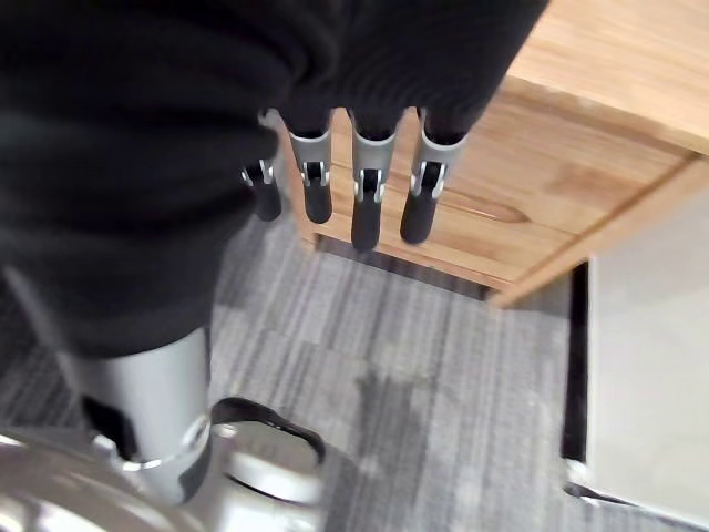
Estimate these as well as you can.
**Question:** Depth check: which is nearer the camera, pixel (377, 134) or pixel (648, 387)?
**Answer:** Pixel (377, 134)

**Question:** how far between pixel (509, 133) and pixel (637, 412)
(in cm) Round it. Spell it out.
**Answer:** Forty-seven centimetres

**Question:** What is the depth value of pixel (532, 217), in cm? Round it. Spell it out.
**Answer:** Forty-two centimetres

